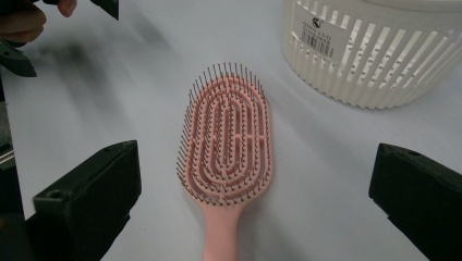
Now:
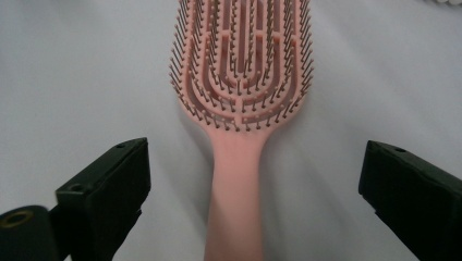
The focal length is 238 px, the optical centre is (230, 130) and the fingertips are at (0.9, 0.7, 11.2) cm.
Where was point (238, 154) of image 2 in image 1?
[221, 222]
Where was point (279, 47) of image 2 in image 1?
[251, 144]
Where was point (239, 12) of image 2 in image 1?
[223, 123]
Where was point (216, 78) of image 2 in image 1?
[208, 169]
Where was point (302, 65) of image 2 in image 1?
[268, 156]
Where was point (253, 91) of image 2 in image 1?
[233, 177]
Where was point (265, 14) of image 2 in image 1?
[241, 123]
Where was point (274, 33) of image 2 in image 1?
[247, 135]
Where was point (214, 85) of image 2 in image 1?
[207, 174]
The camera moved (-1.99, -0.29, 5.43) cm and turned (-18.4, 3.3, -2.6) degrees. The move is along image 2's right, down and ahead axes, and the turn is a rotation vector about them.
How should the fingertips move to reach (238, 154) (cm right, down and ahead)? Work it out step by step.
Same point in image 1: (221, 222)
Lens distortion: small
Corrected for the turn = (221, 222) rotated by (18.4, -3.3, 2.6) degrees = (206, 141)
Parallax in x = 206 - 238 = -32 px
Pixels from centre = 206 - 230 = -24 px
Depth = (focal length × move right - pixels from centre × move ahead) / parallax = (238 × (-1.99) - (-24) × 5.43) / (-32) = (-473.62 - (-130.32)) / (-32) = -343.3 / (-32) = 10.7 cm
Right of the camera = (x - centre x) × depth / focal length = (238 - 230) × 10.7 / 238 = 0.4 cm
Down from the camera = (y - centre y) × depth / focal length = (154 - 130) × 10.7 / 238 = 1.1 cm
Offset = (right, down, depth) - fingertips = (0.4, 1.1, 10.7) - (0.9, 0.7, 11.2) = (-0.5, 0.4, -0.5) cm
Would the fingertips close on that exact spot? yes
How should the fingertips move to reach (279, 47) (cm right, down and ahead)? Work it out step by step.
Same point in image 1: (251, 144)
Lens distortion: small
Corrected for the turn = (251, 144) rotated by (18.4, -3.3, 2.6) degrees = (239, 67)
Parallax in x = 239 - 279 = -40 px
Pixels from centre = 239 - 230 = 9 px
Depth = (focal length × move right - pixels from centre × move ahead) / parallax = (238 × (-1.99) - 9 × 5.43) / (-40) = (-473.62 - 48.87) / (-40) = -522.49 / (-40) = 13.1 cm
Right of the camera = (x - centre x) × depth / focal length = (279 - 230) × 13.1 / 238 = 2.7 cm
Down from the camera = (y - centre y) × depth / focal length = (47 - 130) × 13.1 / 238 = -4.6 cm
Offset = (right, down, depth) - fingertips = (2.7, -4.6, 13.1) - (0.9, 0.7, 11.2) = (1.8, -5.3, 1.9) cm
Would the fingertips close on that exact spot? no
